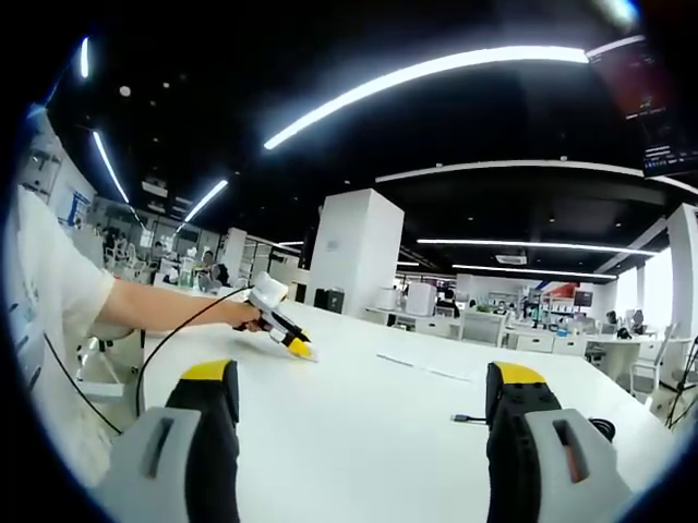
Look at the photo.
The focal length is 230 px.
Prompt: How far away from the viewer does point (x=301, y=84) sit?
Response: about 1778mm

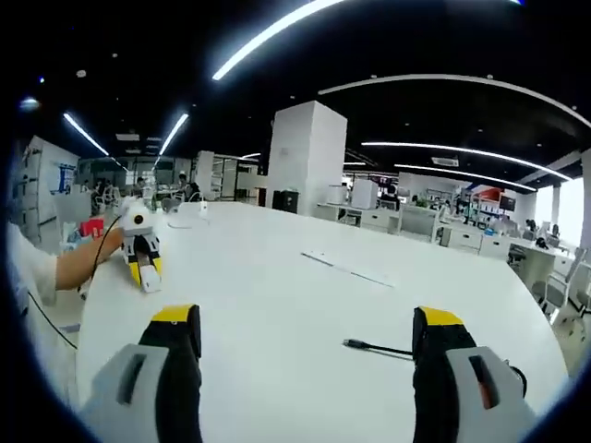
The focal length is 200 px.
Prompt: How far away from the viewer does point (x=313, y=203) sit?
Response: about 3296mm

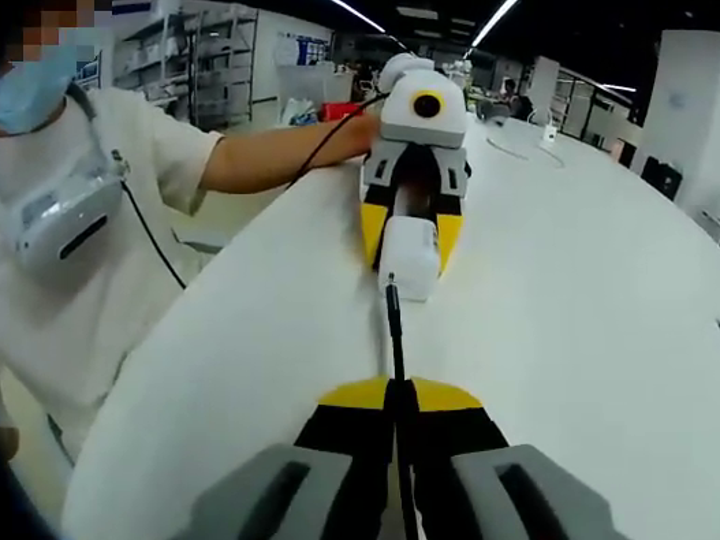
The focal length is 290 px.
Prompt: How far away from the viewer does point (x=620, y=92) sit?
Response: about 3264mm

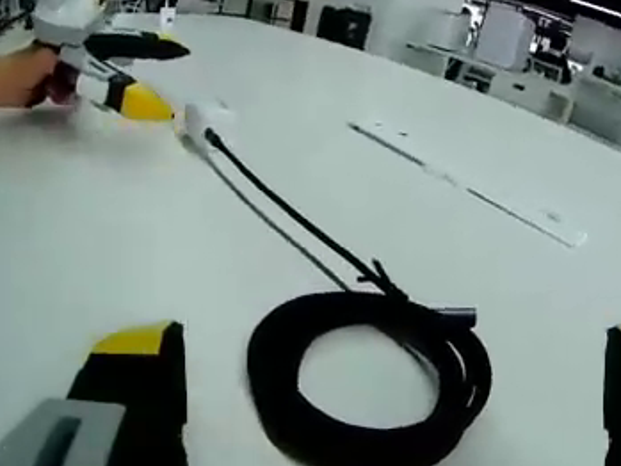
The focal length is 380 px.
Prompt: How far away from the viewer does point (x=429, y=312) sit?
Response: about 170mm

